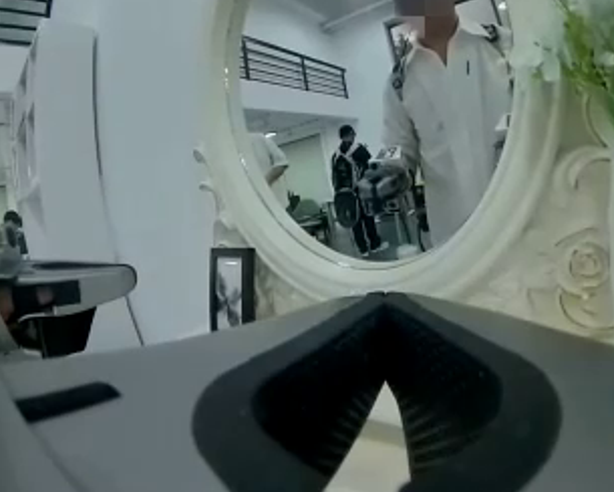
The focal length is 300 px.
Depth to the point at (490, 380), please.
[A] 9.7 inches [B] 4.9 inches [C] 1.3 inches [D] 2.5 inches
[D]
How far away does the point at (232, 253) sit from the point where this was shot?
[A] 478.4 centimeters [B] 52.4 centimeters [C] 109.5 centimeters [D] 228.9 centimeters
[B]
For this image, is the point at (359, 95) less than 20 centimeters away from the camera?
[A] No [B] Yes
[A]
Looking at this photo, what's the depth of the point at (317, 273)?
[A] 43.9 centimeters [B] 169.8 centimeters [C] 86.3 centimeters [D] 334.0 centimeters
[A]
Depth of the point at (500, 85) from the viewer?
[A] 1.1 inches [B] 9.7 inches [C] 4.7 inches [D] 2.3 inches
[B]
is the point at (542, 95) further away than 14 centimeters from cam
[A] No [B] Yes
[B]
